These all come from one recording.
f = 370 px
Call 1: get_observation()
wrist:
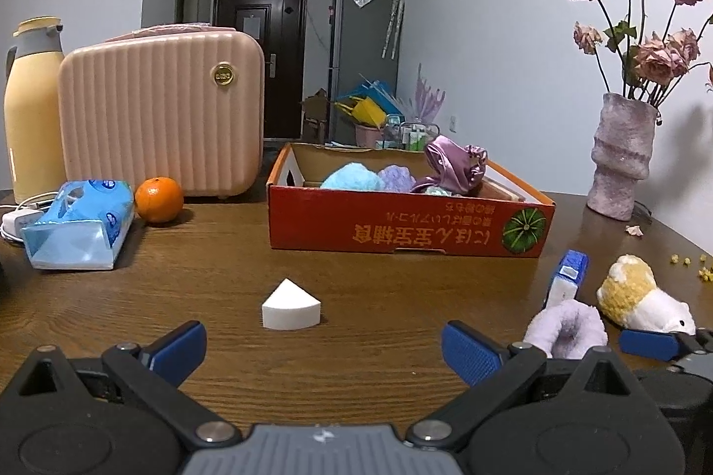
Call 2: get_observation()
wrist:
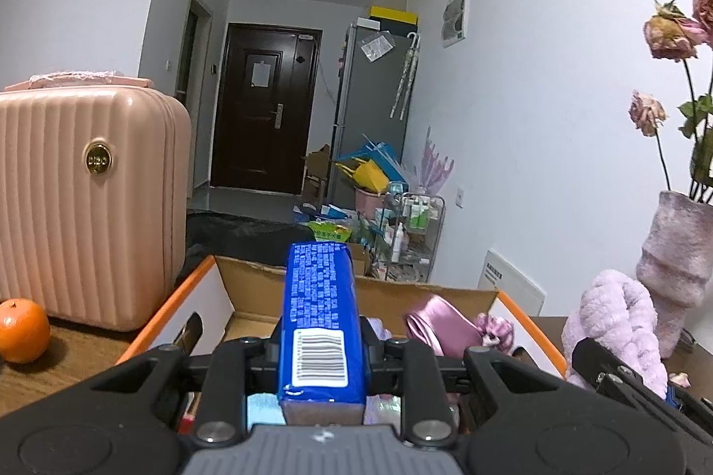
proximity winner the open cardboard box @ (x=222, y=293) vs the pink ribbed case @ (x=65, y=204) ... The pink ribbed case
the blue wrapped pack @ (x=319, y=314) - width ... 25 millimetres
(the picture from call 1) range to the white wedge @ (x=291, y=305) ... 272 millimetres
